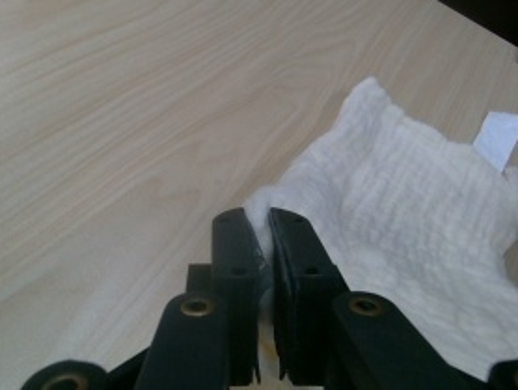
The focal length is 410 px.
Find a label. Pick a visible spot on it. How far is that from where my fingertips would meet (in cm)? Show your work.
Where the fingertips would meet: pixel (252, 243), depth ≈ 11.4 cm
Label: pixel (500, 139), depth ≈ 34.0 cm
Forward = object depth - fingertip depth = 34.0 - 11.4 = 22.6 cm
Right of the fingertips ≈ 22.9 cm
Down from the fingertips ≈ -7.3 cm
Straight-line distance = √(forward² + right² + down²) = √(22.6² + 22.9² + (-7.3)²) = 33.0 cm
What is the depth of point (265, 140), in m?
0.26
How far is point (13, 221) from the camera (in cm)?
19.1
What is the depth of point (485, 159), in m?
0.30
